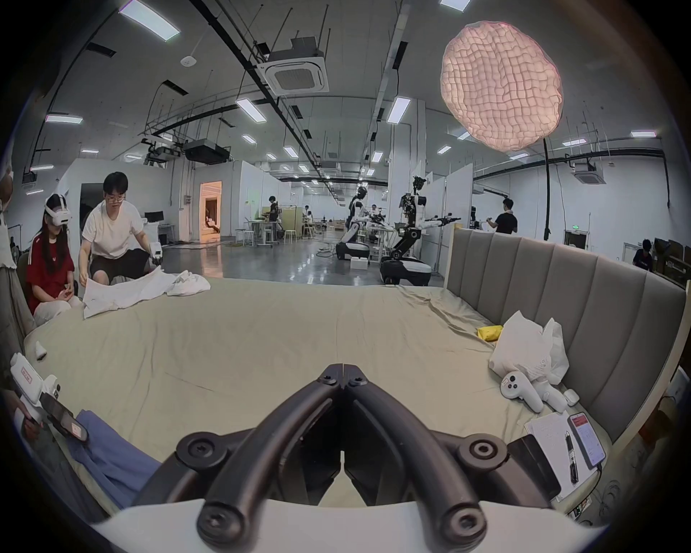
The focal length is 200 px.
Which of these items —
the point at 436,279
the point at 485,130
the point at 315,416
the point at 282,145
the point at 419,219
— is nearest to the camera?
the point at 315,416

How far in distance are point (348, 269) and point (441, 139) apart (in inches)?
228.16

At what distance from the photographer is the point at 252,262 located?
12.016 feet

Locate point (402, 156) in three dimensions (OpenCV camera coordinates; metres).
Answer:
(1.676, -3.581, 5.249)

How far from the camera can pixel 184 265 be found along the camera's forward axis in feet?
10.529

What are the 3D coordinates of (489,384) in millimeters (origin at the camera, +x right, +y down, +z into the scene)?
(350, 261, 371)

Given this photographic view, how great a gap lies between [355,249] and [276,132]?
17.802ft

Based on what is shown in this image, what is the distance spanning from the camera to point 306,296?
89.2 centimetres

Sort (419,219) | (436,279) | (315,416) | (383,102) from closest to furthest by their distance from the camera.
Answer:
(315,416)
(419,219)
(436,279)
(383,102)

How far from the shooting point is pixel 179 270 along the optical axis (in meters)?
2.831

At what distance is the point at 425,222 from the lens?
242.2 centimetres

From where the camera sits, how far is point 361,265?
139.93 inches

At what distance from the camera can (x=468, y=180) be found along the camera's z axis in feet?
7.192

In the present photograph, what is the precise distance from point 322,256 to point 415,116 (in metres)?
5.202

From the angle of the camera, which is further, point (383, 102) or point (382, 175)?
point (382, 175)

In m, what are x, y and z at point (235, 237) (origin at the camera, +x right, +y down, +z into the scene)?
(-3.604, -1.303, 6.022)

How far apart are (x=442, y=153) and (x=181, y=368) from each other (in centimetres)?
795.5

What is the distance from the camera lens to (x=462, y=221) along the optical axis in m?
2.426

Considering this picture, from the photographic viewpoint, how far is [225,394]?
1.055 feet

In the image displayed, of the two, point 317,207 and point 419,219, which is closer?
point 419,219

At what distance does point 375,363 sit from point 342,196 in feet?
22.360

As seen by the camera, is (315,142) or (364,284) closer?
(364,284)

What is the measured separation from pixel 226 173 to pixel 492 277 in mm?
7755
